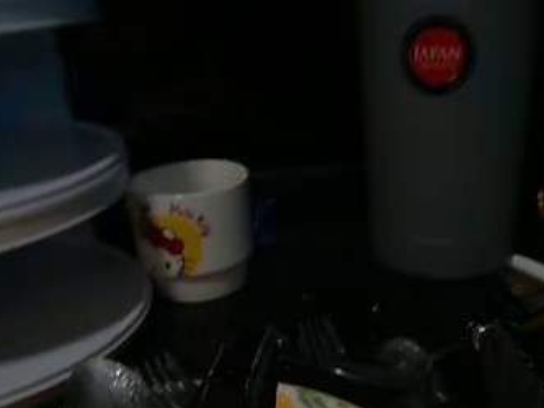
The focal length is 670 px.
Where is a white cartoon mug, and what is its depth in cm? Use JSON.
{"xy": [191, 221], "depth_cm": 41.8}
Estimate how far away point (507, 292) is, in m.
0.45
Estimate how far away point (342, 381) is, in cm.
33.0
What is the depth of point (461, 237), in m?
0.45
